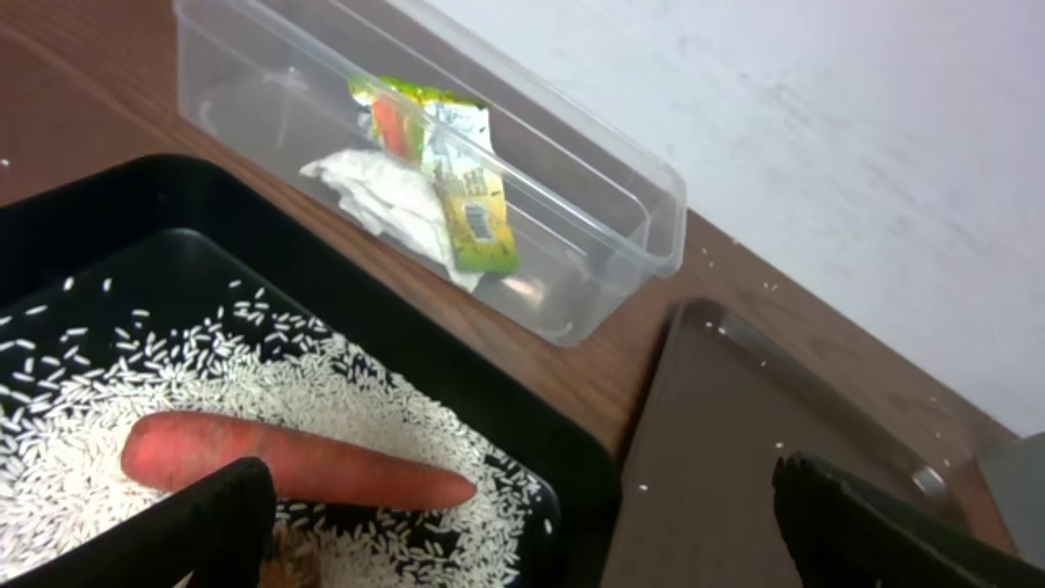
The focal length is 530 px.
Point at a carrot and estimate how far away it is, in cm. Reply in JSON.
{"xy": [183, 443], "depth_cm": 18.5}
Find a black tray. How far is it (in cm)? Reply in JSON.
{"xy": [157, 226], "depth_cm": 26.2}
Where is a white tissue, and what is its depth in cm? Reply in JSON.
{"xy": [389, 198], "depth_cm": 31.3}
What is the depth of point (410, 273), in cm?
33.6
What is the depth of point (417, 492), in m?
0.225
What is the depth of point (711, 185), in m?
0.583
